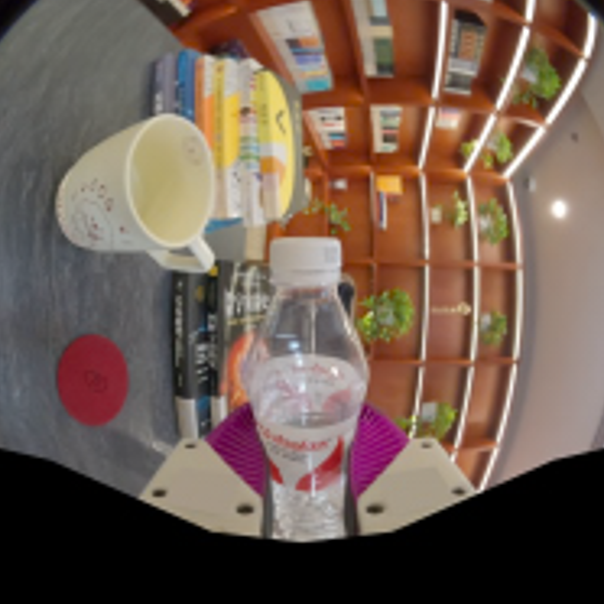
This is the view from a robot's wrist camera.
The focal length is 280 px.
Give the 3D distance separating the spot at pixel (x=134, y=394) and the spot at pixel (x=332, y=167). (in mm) 2368 mm
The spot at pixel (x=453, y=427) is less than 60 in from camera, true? nope
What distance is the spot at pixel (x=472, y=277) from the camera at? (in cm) 196.5 cm
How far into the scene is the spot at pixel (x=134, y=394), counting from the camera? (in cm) 24.8 cm
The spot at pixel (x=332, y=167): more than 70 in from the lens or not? yep
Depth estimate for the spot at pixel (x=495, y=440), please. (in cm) 190.9 cm
